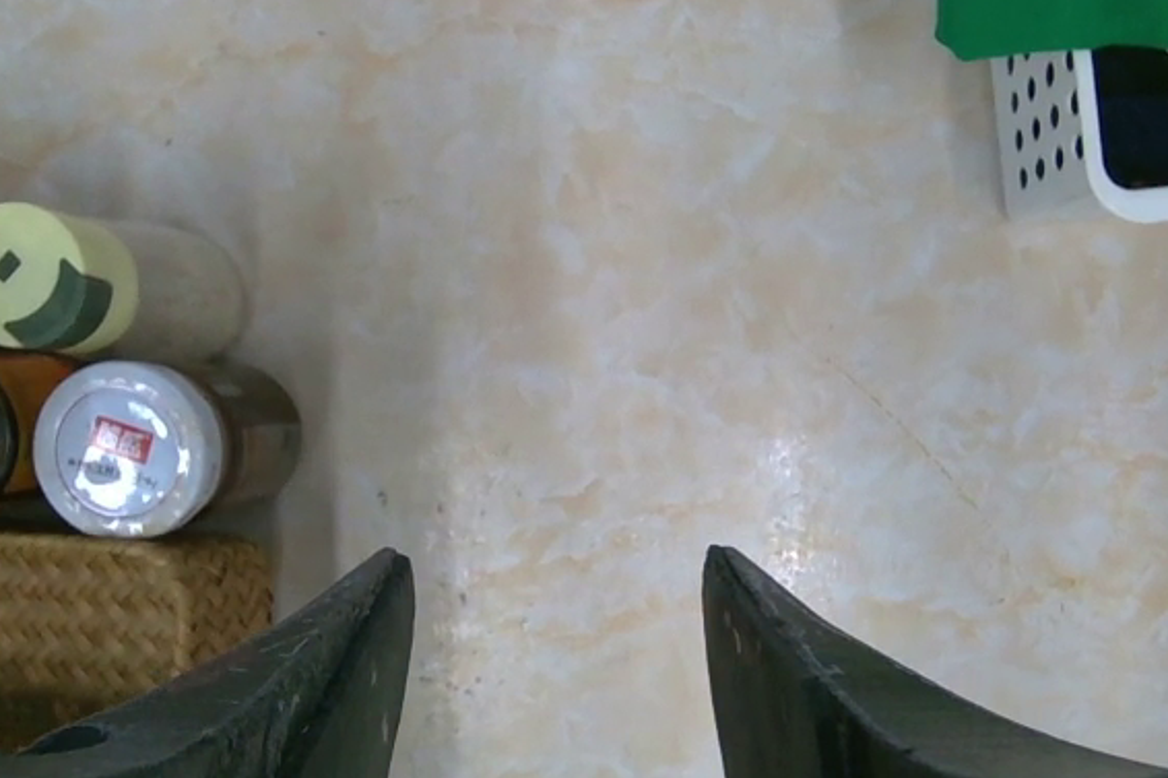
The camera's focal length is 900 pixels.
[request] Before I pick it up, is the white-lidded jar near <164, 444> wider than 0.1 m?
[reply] No.
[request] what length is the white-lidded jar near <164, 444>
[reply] About 0.103 m.
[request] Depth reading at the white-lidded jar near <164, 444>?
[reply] About 0.296 m.
